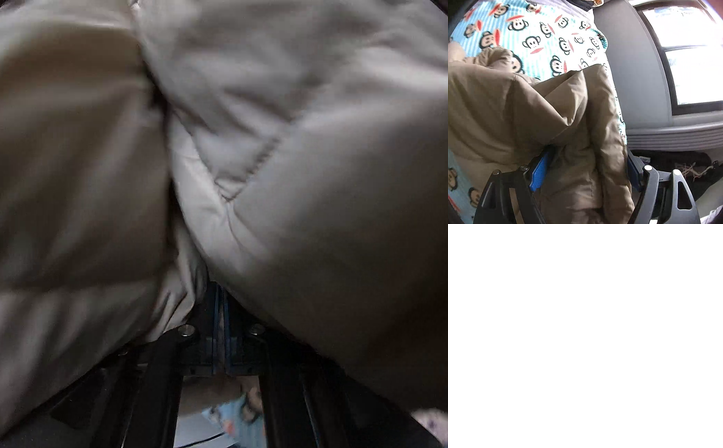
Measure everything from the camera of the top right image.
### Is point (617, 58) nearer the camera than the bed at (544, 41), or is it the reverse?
The bed at (544, 41)

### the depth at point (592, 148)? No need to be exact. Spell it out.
Ninety-nine millimetres

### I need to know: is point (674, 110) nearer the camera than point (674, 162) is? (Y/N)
N

